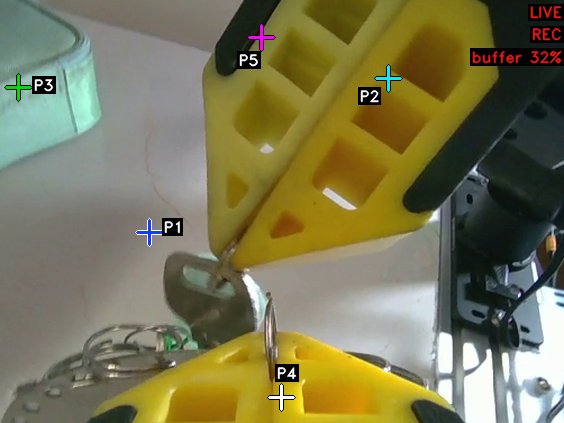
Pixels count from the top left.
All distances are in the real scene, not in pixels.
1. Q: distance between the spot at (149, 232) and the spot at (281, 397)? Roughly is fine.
13 in
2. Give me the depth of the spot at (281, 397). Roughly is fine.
3 in
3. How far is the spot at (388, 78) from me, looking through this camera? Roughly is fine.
3 in
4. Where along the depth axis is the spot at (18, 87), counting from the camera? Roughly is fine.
14 in
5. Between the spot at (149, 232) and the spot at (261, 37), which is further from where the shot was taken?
the spot at (149, 232)
